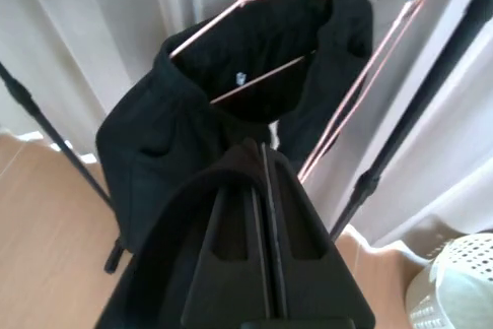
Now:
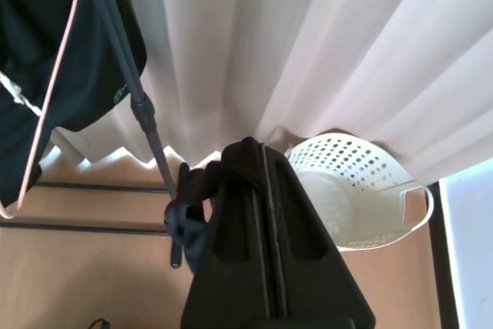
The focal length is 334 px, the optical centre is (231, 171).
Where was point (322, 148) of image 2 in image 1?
[475, 247]
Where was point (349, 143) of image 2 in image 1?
out of view
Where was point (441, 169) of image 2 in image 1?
out of view
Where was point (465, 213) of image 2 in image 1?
out of view
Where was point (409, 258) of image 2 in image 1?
out of view
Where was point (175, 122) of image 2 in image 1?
[332, 192]
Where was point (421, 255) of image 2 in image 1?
out of view
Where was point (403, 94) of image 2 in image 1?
out of view
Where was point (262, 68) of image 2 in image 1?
[452, 160]
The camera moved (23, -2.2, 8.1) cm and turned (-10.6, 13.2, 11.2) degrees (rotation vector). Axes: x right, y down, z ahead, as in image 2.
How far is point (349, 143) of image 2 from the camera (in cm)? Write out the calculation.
Match in image 1: out of view, so can't triangulate
Depth ≈ 114.3 cm
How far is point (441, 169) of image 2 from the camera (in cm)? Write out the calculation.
Match in image 1: out of view, so can't triangulate
Depth ≈ 120.8 cm
